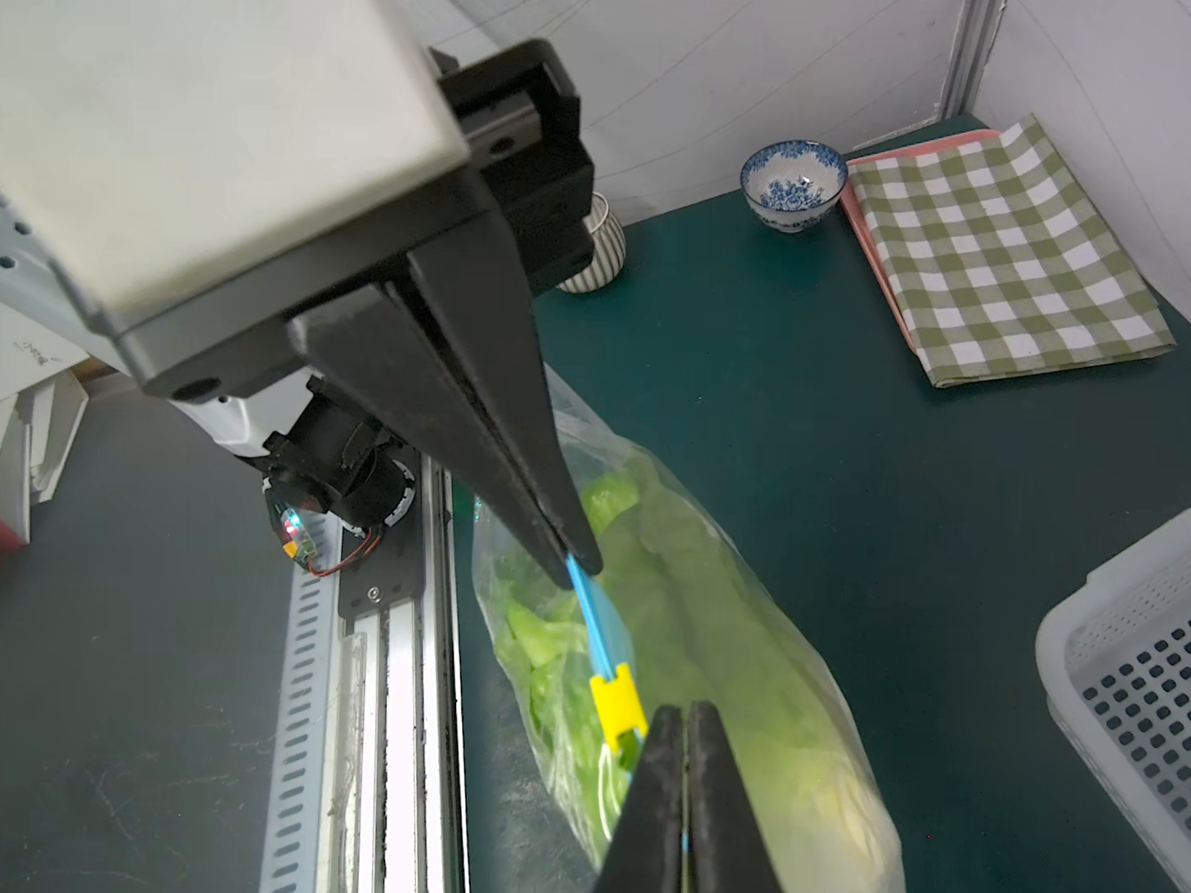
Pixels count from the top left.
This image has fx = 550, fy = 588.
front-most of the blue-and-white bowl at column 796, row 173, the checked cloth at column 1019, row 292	checked cloth
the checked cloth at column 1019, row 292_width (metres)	0.237
